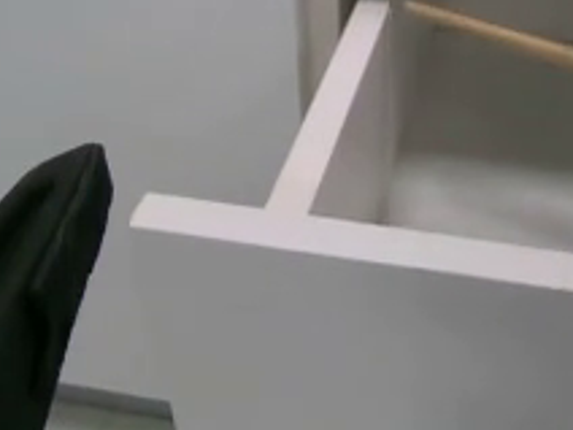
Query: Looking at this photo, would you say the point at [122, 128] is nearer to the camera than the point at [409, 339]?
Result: No.
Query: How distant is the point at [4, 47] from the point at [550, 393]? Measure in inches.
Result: 15.8 inches.
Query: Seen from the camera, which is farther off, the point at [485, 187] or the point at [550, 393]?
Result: The point at [485, 187].
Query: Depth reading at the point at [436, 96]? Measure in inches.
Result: 24.9 inches.
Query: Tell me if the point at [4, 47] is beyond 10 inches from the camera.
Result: Yes.
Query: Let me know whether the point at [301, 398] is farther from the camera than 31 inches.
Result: No.
